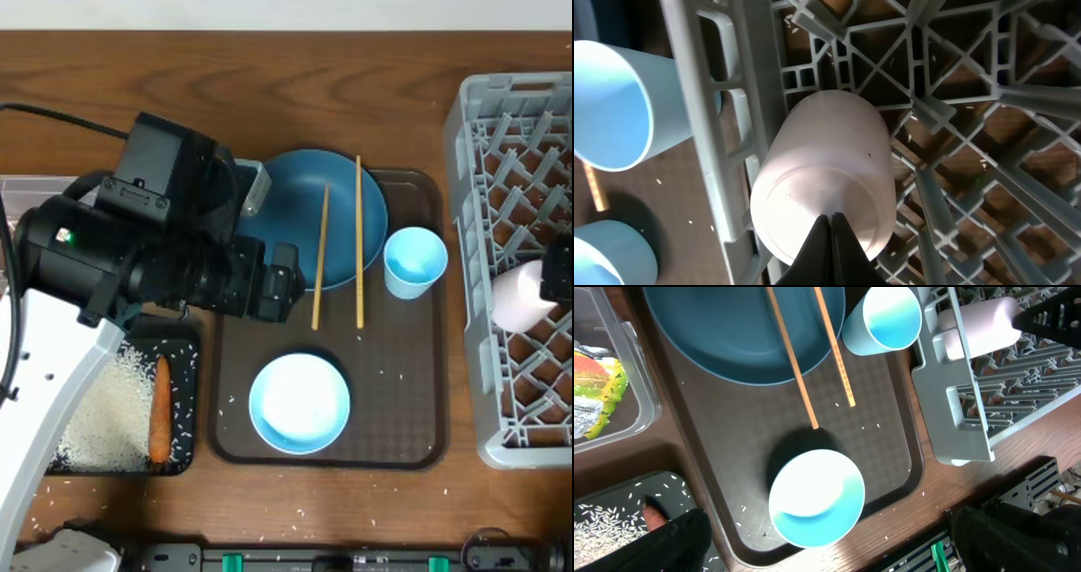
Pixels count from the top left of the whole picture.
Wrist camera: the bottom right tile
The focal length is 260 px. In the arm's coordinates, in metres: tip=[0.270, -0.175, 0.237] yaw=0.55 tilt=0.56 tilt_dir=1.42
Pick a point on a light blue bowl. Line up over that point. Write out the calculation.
Light blue bowl: at (815, 496)
Where the gripper would land: (755, 449)
Error right in the picture ≈ 0.078 m
Error up in the picture ≈ -0.069 m
Picture right, in the arm's axes = (cos(yaw), sin(yaw)) = (cos(0.55), sin(0.55)) = (0.853, 0.523)
Picture up, in the arm's axes = (-sin(yaw), cos(yaw)) = (-0.523, 0.853)
Move = error right × picture right + error up × picture up = 0.078 × (0.853, 0.523) + (-0.069) × (-0.523, 0.853) = (0.103, -0.018) m
Goal = tip + move = (0.270, -0.175) + (0.103, -0.018) = (0.373, -0.193) m
Length of the move = √(0.103² + (-0.018)²) = 0.105 m
Already lined up (within 0.02 m)? 0.105 ≥ 0.02, so no
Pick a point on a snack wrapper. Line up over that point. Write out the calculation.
Snack wrapper: at (596, 387)
Where the gripper would land: (755, 449)
Error right in the picture ≈ -0.143 m
Error up in the picture ≈ 0.064 m
Picture right, in the arm's axes = (cos(yaw), sin(yaw)) = (cos(0.55), sin(0.55)) = (0.853, 0.523)
Picture up, in the arm's axes = (-sin(yaw), cos(yaw)) = (-0.523, 0.853)
Move = error right × picture right + error up × picture up = -0.143 × (0.853, 0.523) + 0.064 × (-0.523, 0.853) = (-0.155, -0.020) m
Goal = tip + move = (0.270, -0.175) + (-0.155, -0.020) = (0.115, -0.195) m
Length of the move = √((-0.155)² + (-0.020)²) = 0.156 m
Already lined up (within 0.02 m)? 0.156 ≥ 0.02, so no
